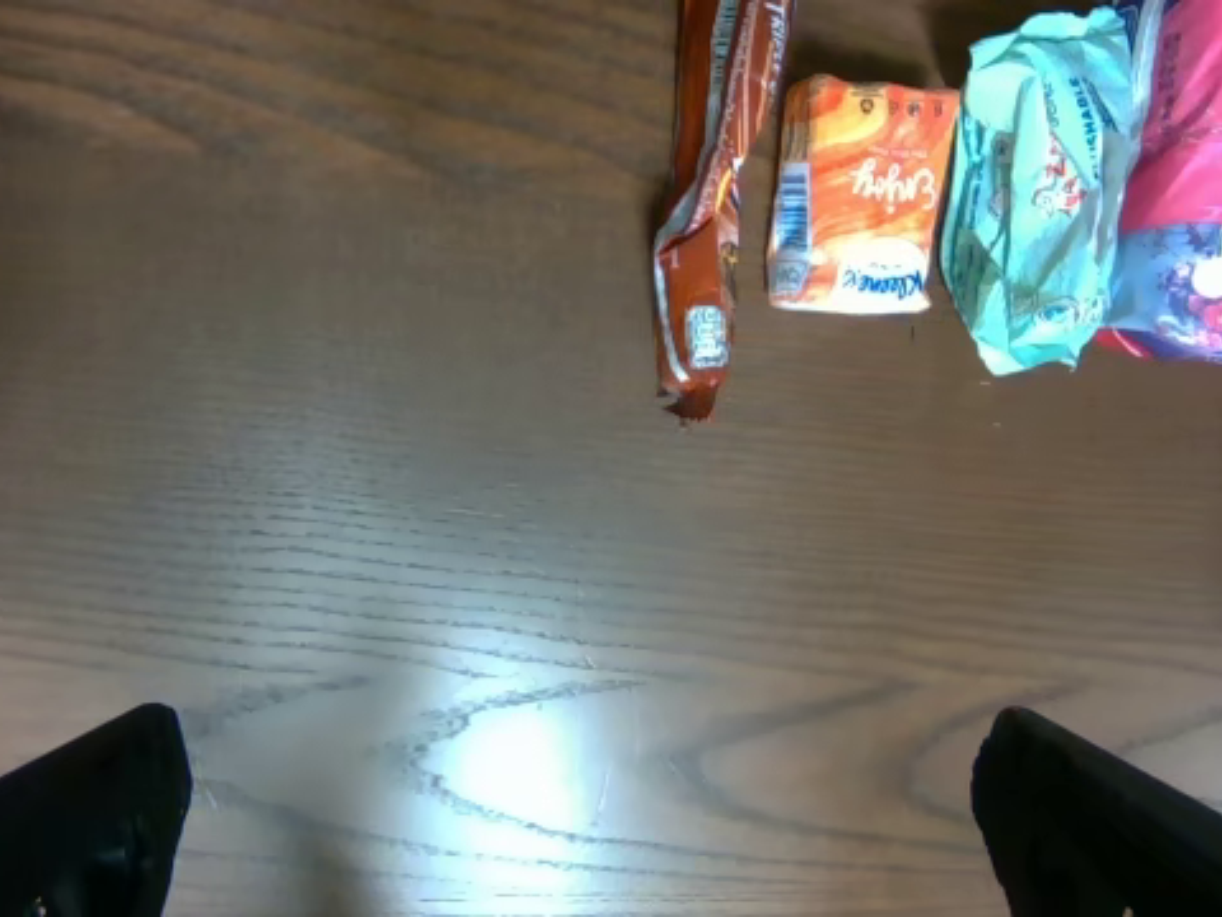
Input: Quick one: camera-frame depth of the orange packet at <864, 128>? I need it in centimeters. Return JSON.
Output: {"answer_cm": 26.1}
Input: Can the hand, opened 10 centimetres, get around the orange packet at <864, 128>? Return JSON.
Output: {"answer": true}
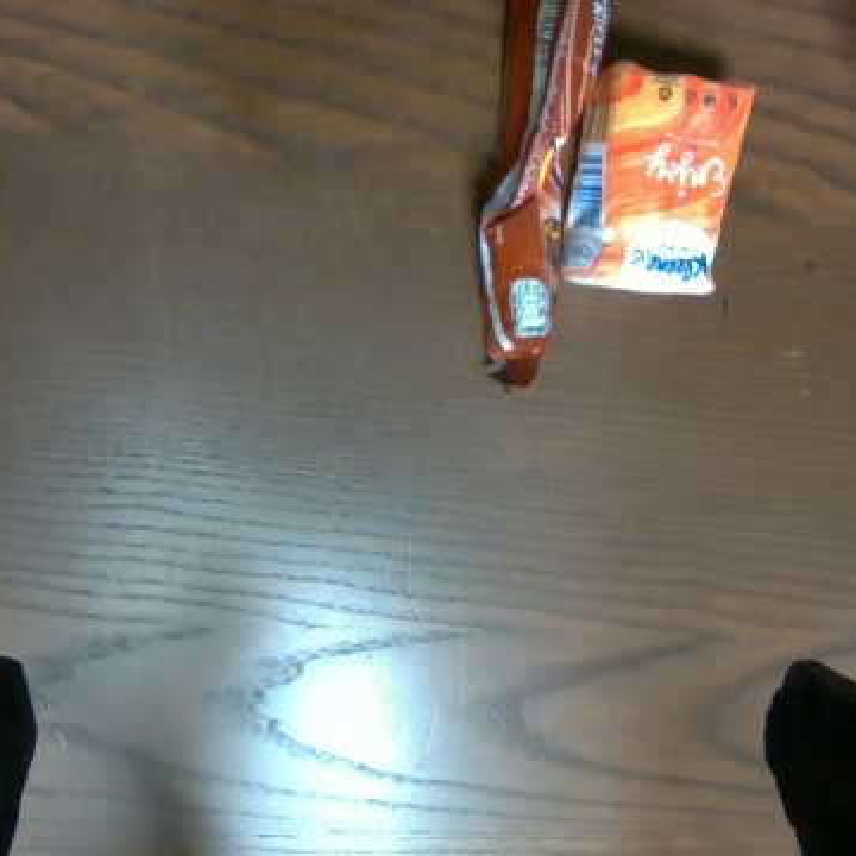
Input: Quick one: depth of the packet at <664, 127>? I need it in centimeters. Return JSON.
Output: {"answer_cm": 25.7}
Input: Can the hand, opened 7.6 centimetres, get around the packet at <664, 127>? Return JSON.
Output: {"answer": true}
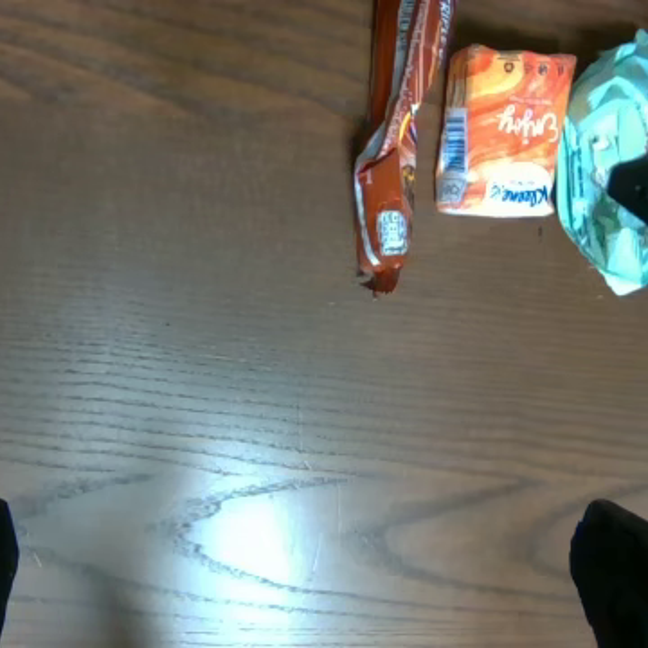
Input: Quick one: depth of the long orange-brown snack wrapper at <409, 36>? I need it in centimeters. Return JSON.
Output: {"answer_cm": 24.6}
